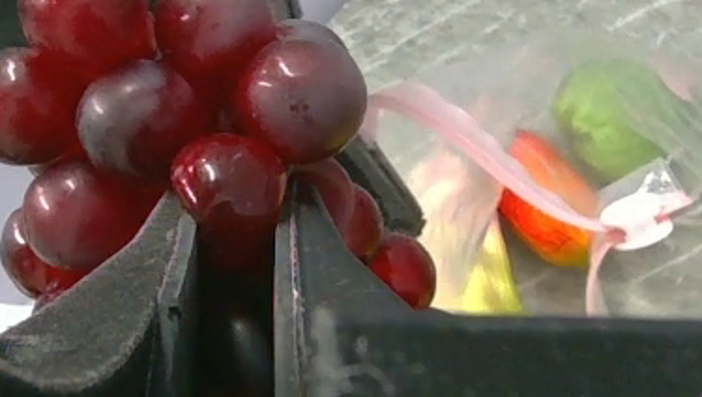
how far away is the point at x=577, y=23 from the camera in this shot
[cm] 57.4 centimeters.
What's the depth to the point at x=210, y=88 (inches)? 5.0 inches.
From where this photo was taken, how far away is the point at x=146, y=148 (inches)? 4.9 inches.
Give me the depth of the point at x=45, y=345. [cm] 7.4 centimeters.
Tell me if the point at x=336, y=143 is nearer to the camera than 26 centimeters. Yes.
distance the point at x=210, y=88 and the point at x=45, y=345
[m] 0.062 meters.
